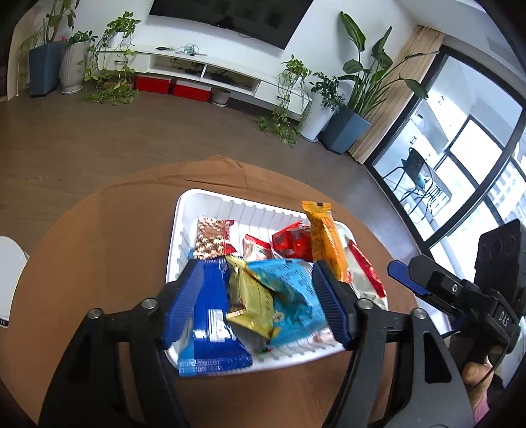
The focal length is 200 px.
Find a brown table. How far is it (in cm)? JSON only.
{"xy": [99, 247], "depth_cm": 22.3}
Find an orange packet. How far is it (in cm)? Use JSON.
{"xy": [324, 237], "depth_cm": 24.0}
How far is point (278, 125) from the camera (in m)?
2.100
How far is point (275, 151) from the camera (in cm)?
181.4
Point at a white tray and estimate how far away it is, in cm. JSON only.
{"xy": [184, 211], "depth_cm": 26.8}
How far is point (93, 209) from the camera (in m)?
0.251
